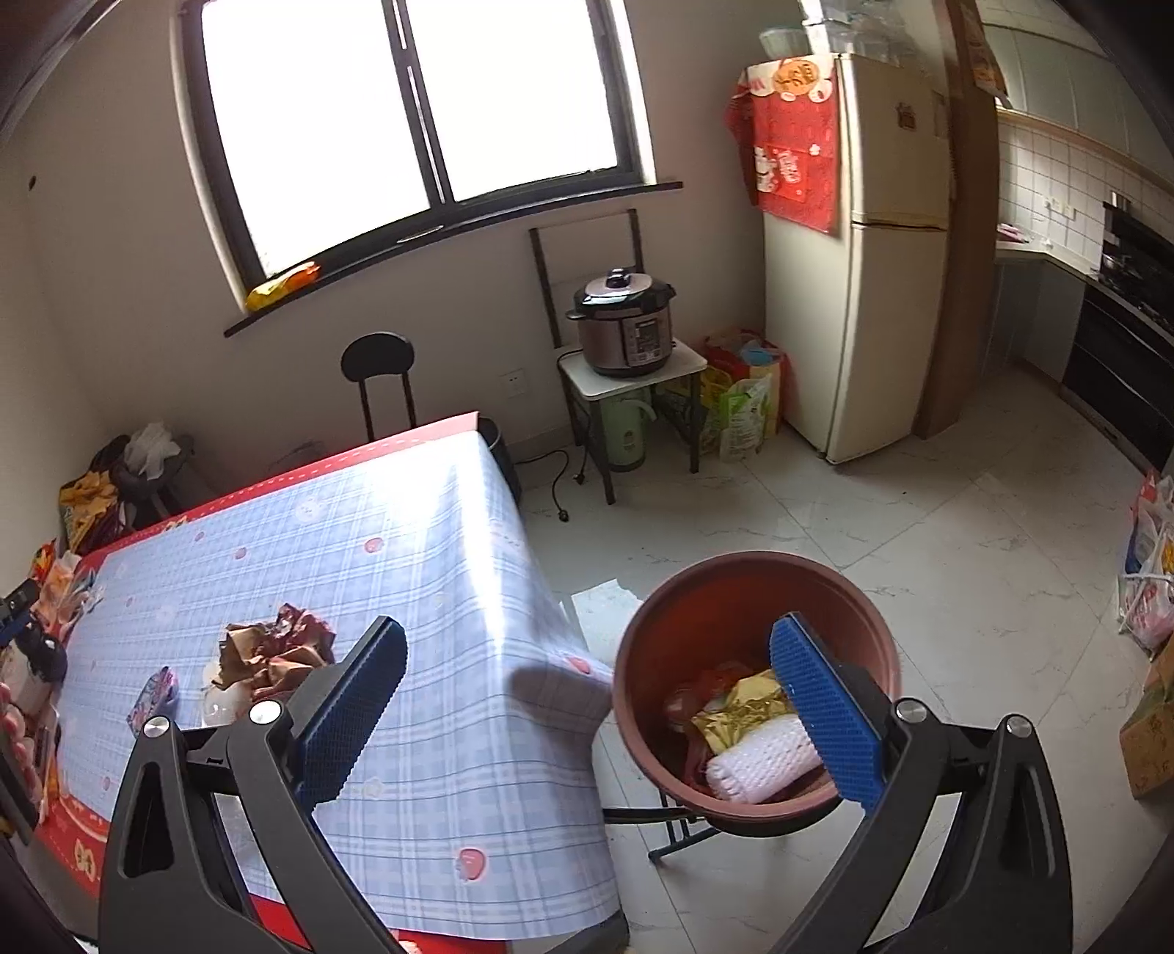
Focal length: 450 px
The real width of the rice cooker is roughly 27.6 cm.
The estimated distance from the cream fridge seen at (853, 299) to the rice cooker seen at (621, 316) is 67.8 cm.
